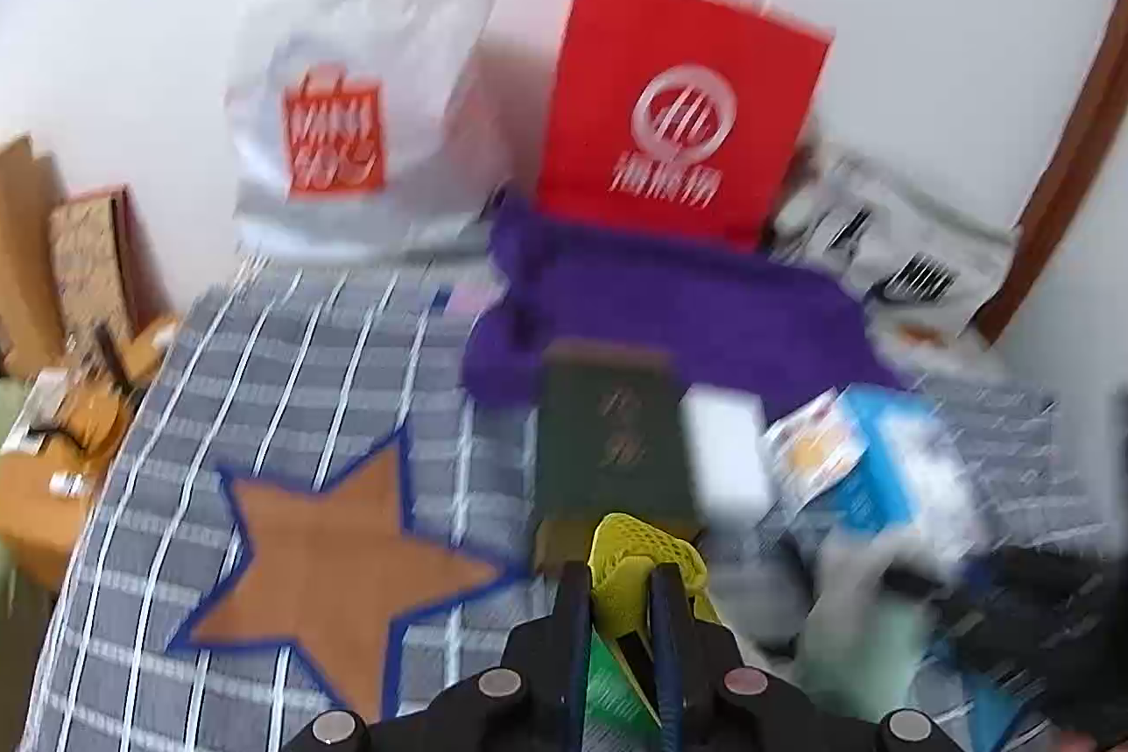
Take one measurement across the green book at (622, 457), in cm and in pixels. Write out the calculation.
Real span ~ 7.8 cm
Edges: (538, 457), (687, 457)
Span in the image = 687 - 538 = 149 px
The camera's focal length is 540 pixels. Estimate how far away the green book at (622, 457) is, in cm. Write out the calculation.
Distance = focal length * real span / span in the image = 540 * 7.8 / 149 = 28.3 cm
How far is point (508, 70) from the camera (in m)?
0.439
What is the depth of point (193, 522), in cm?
23.8
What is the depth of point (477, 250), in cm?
44.7
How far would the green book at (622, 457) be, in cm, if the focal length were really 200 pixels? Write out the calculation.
Distance = focal length * real span / span in the image = 200 * 7.8 / 149 = 10.5 cm
